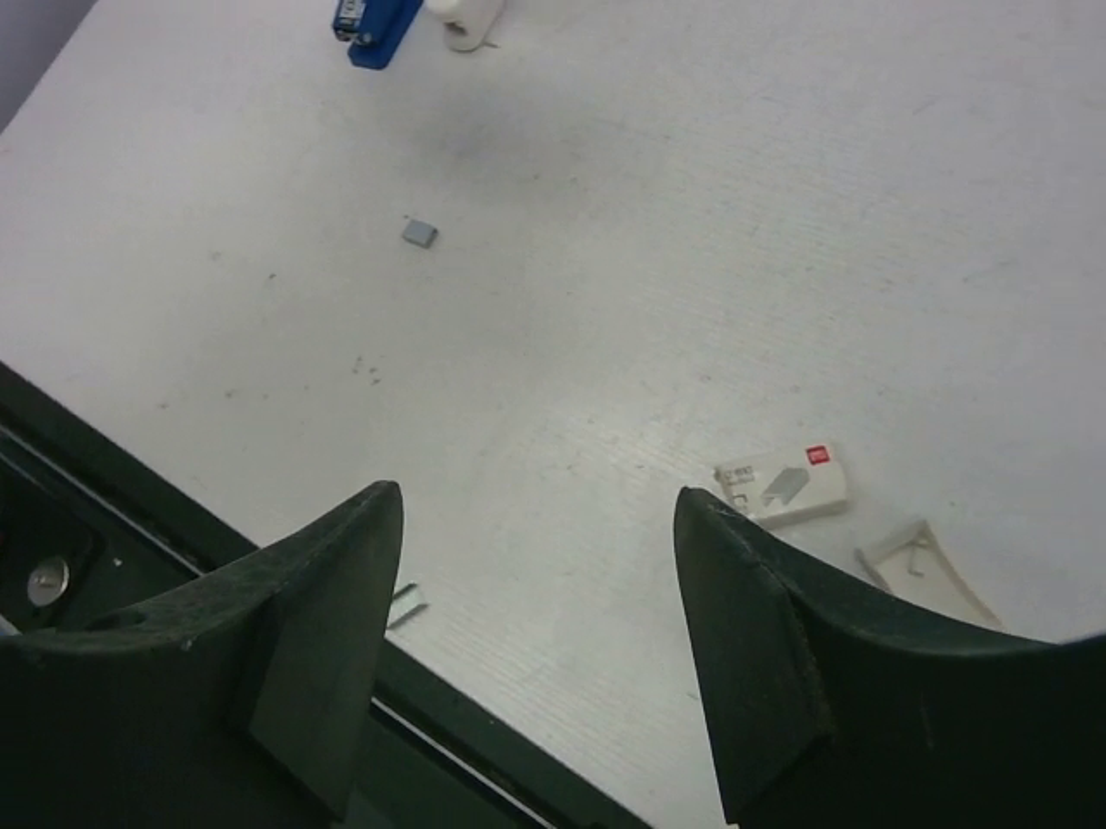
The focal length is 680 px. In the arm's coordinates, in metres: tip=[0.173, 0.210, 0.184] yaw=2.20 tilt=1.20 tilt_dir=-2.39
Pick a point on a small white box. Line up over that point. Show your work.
Small white box: at (781, 487)
Where the gripper would land: (658, 570)
Gap right in the picture ≈ 0.059 m
Gap up in the picture ≈ 0.033 m
Picture right, in the arm's axes = (cos(yaw), sin(yaw)) = (cos(2.20), sin(2.20)) = (-0.589, 0.808)
Picture up, in the arm's axes = (-sin(yaw), cos(yaw)) = (-0.808, -0.589)
Move = gap right × picture right + gap up × picture up = 0.059 × (-0.589, 0.808) + 0.033 × (-0.808, -0.589) = (-0.061, 0.028) m
Target = tip + move = (0.173, 0.210) + (-0.061, 0.028) = (0.112, 0.238) m
Length of the move = √((-0.061)² + 0.028²) = 0.067 m
Lined up to begin with (within 0.02 m)? 0.067 ≥ 0.02, so no
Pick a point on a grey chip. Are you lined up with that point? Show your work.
Grey chip: at (420, 234)
Where the gripper would land: (658, 570)
Gap right in the picture ≈ -0.132 m
Gap up in the picture ≈ 0.201 m
Picture right, in the arm's axes = (cos(yaw), sin(yaw)) = (cos(2.20), sin(2.20)) = (-0.589, 0.808)
Picture up, in the arm's axes = (-sin(yaw), cos(yaw)) = (-0.808, -0.589)
Move = gap right × picture right + gap up × picture up = -0.132 × (-0.589, 0.808) + 0.201 × (-0.808, -0.589) = (-0.085, -0.225) m
Target = tip + move = (0.173, 0.210) + (-0.085, -0.225) = (0.088, -0.015) m
Length of the move = √((-0.085)² + (-0.225)²) = 0.241 m
Lined up (within 0.02 m)? 0.241 ≥ 0.02, so no
